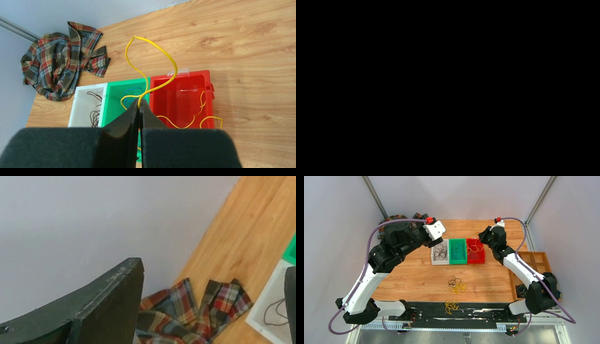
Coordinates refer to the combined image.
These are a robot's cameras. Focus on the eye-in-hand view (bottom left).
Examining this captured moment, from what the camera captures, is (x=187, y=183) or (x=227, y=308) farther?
(x=187, y=183)

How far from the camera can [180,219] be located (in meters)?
0.78

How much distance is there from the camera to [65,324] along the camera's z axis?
0.280ft

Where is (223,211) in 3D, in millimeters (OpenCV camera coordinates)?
(175, -113, 807)

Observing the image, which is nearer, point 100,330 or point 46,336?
point 46,336

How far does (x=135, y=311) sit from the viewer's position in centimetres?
14.6

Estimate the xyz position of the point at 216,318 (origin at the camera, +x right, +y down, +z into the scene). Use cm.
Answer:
(13.8, 11.5, 70.7)

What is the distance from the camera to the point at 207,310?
725mm

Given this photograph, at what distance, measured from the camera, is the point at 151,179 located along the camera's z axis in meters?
0.70

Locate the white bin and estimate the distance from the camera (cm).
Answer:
(270, 315), 59.1 cm

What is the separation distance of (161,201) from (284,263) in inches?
11.63

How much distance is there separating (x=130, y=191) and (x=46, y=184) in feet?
0.51

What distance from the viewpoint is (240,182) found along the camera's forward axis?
2.600 feet

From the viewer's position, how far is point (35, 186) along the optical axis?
24.23 inches

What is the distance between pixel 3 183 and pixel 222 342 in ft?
1.55

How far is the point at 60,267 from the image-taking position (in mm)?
707

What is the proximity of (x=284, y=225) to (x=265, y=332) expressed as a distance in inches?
9.16
